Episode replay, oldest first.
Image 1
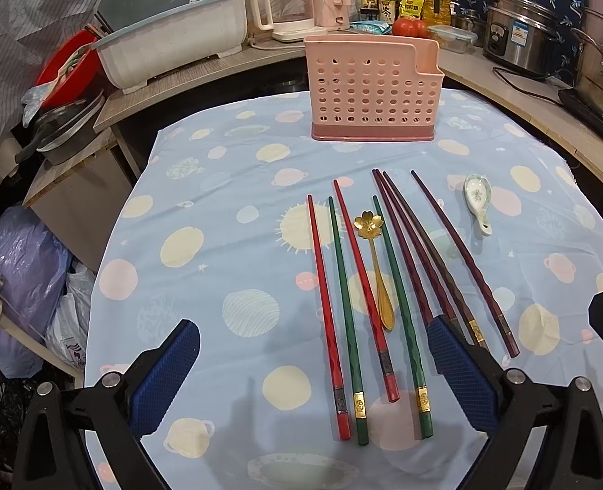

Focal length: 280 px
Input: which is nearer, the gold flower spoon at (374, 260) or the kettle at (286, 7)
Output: The gold flower spoon.
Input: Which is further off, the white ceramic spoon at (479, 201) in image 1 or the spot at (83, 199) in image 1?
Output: The spot at (83, 199) in image 1.
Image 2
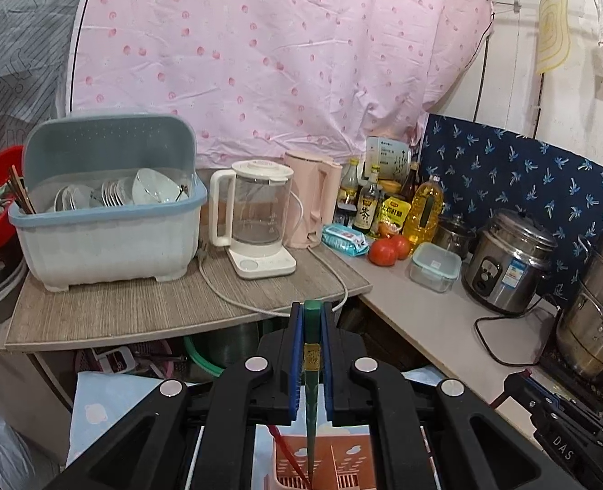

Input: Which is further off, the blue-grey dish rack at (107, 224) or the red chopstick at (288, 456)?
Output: The blue-grey dish rack.
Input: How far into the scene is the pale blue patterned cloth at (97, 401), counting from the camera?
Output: 30.5 cm.
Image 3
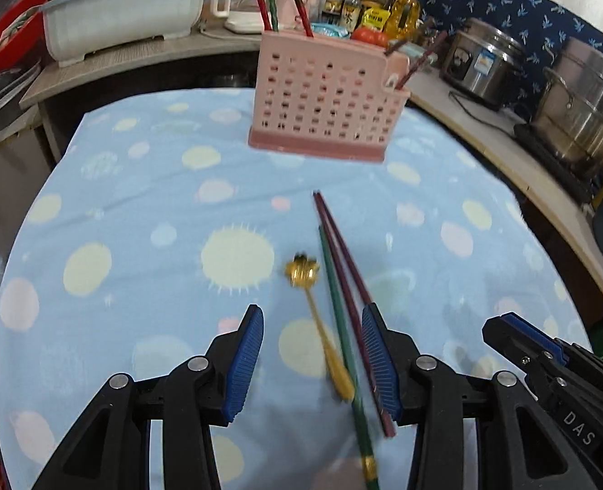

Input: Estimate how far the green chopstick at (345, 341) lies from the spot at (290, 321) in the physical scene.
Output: 4.4 cm.
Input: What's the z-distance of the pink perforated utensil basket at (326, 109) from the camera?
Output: 29.7 cm.
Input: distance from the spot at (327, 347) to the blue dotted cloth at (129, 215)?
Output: 21.5 cm.
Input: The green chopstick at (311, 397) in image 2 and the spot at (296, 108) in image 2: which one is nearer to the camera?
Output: The green chopstick at (311, 397) in image 2.
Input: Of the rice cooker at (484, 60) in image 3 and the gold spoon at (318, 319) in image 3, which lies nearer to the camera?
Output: The gold spoon.
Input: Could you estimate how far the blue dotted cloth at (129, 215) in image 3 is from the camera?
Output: 23.4 cm.
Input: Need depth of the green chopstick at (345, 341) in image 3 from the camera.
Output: 19.8 cm.
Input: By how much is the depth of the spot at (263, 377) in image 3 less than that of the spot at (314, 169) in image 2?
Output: 49.0 cm.
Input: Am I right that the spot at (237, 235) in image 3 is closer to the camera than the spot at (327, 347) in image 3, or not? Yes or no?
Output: No.
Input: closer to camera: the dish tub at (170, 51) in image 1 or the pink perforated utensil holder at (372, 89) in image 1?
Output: The pink perforated utensil holder.
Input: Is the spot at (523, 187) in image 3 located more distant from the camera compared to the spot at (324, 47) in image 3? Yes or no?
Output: Yes.
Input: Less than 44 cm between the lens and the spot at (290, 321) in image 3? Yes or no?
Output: Yes.
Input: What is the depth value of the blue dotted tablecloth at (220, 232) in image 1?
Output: 28.8 cm.
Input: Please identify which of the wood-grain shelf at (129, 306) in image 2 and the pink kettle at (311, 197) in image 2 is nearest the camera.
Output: The wood-grain shelf.
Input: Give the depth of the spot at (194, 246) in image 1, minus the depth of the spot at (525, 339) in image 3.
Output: 16.5 cm.
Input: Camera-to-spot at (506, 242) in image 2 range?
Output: 60.4 cm.
